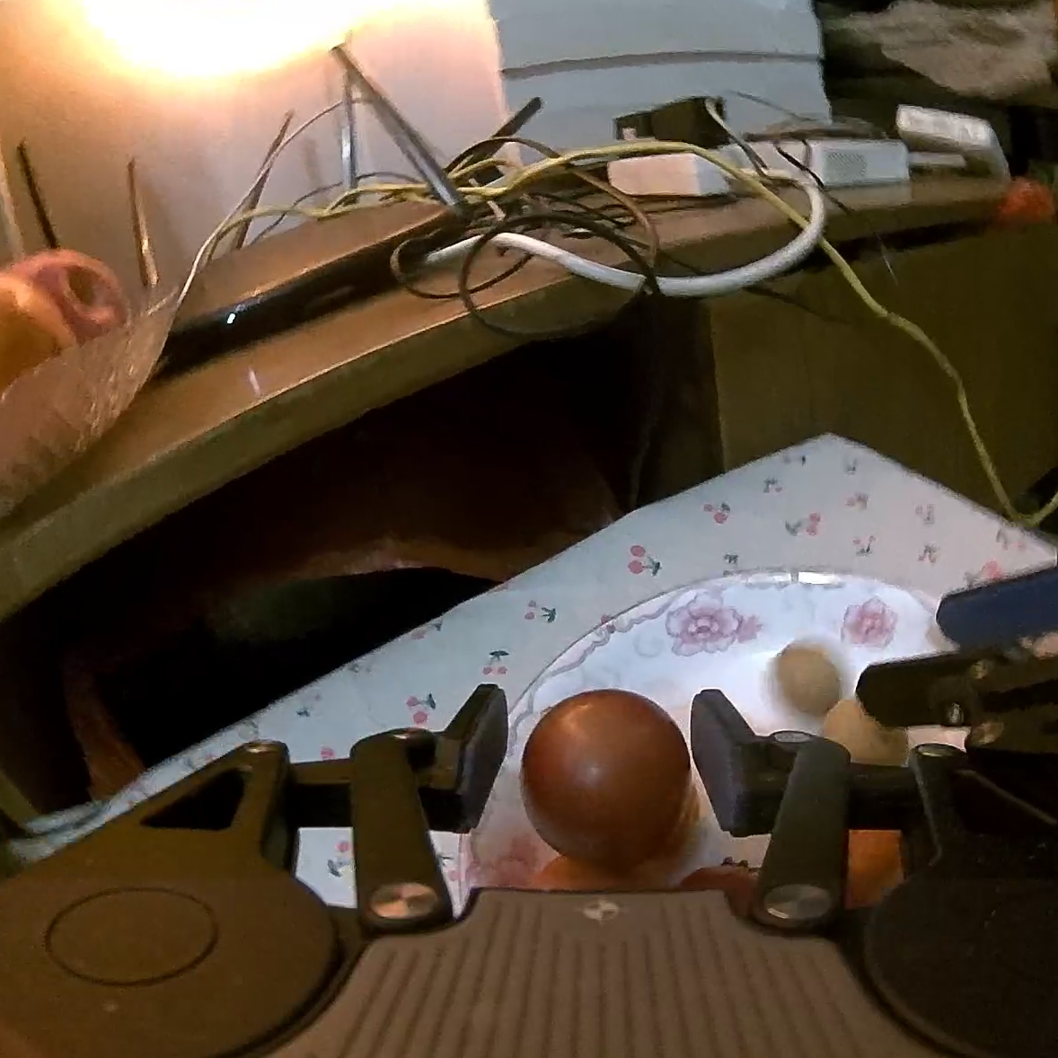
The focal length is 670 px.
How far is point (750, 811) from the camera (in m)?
0.101
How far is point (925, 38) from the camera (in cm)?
46.9
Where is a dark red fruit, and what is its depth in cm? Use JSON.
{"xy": [605, 773], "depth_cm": 13.4}
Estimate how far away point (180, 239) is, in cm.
45.3
